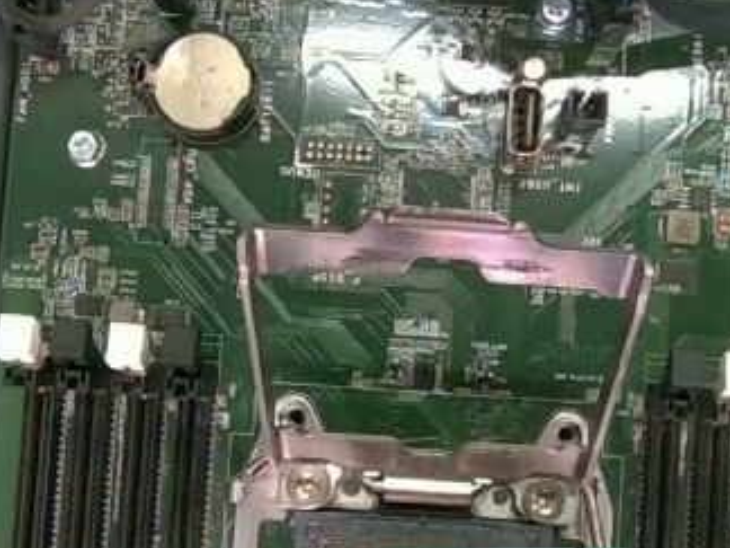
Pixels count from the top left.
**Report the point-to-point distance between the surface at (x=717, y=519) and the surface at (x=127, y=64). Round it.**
roughly 15 centimetres

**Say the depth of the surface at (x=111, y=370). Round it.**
roughly 18 centimetres

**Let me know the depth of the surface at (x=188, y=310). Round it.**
roughly 19 centimetres

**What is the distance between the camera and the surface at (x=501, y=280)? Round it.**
roughly 18 centimetres

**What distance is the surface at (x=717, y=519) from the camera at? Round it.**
roughly 17 centimetres

